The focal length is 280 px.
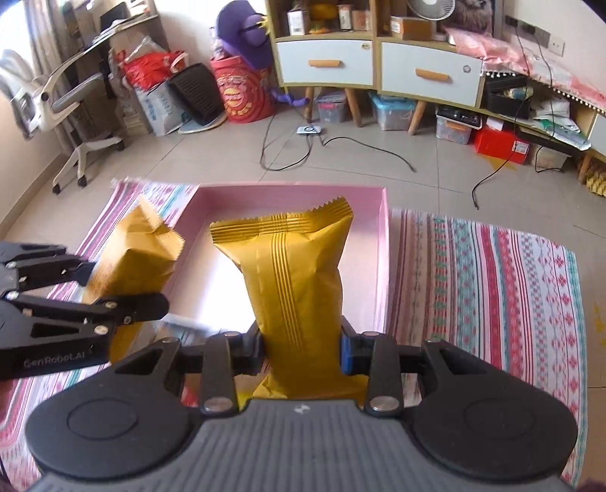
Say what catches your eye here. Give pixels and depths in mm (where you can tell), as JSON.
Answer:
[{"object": "patterned cloth", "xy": [481, 280], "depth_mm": 274}, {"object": "office chair", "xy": [72, 110]}]

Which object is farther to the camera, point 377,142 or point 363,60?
point 377,142

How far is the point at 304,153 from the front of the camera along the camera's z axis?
1.009 m

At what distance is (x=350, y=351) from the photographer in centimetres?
9.6

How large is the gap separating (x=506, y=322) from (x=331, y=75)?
101.1 centimetres

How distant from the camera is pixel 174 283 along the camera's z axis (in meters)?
0.325

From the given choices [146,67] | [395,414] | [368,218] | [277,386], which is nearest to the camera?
[395,414]

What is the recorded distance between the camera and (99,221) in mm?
426

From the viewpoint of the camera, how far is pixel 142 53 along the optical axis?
3.283ft

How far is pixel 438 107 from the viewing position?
88.9cm

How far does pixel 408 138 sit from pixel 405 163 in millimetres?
181

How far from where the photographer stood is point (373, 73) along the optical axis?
2.770 ft

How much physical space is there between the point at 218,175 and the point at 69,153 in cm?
147.1

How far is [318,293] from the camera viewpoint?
0.113 m

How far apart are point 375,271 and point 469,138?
105.4 centimetres

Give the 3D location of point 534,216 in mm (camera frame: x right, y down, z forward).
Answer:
(804, -140, 716)

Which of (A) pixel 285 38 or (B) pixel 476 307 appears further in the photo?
(A) pixel 285 38

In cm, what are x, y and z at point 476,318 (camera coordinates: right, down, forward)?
(18.5, 6.5, 25.0)
